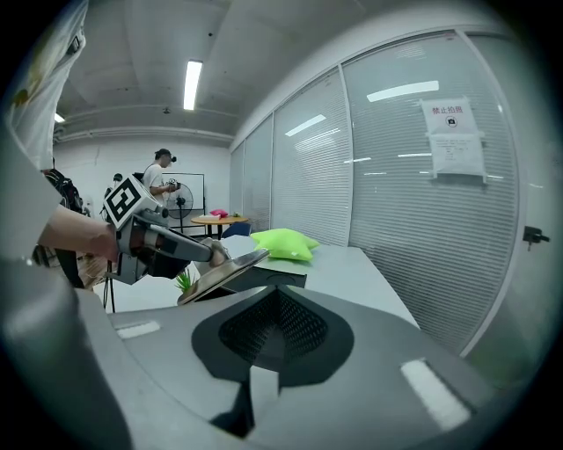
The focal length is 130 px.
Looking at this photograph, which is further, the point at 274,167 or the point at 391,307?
the point at 274,167

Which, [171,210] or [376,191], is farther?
[171,210]

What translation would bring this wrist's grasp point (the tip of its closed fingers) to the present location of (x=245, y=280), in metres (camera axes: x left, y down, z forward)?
(0.092, 0.112, 0.242)

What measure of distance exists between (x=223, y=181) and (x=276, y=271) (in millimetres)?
3535

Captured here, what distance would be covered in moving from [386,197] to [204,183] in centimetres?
362.8

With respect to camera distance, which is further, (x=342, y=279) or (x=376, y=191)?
(x=376, y=191)

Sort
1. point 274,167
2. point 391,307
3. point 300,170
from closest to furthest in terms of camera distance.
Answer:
point 391,307, point 300,170, point 274,167

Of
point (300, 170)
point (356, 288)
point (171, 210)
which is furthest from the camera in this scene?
point (171, 210)

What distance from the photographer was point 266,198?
179.4 centimetres

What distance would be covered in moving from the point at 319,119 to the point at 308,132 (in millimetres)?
163

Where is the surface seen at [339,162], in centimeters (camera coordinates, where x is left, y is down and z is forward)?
(-44.4, -46.1, 92.3)

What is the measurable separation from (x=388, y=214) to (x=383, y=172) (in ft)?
0.87

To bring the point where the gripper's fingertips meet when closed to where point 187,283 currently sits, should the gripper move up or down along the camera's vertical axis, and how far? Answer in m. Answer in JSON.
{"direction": "down", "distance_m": 0.107}

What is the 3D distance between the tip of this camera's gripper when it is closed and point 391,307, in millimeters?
423

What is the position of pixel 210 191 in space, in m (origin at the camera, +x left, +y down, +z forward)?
(1.826, -0.806, 3.172)

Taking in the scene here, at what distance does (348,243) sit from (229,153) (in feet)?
12.22

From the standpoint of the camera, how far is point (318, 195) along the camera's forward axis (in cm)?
111.2

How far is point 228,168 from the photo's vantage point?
3365 millimetres

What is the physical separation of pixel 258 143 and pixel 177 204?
2261 millimetres

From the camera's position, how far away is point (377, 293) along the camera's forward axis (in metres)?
0.36

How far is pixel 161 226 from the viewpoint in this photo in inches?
7.41

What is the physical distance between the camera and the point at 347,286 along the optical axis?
0.42 metres

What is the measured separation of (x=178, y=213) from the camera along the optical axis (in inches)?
102.92

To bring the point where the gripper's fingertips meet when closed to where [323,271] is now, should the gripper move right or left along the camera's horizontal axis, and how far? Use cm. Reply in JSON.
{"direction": "right", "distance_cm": 18.7}

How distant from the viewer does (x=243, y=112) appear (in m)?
2.45

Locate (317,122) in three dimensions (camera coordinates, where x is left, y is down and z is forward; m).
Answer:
(-0.331, -0.919, 1.037)

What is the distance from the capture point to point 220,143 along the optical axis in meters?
3.15
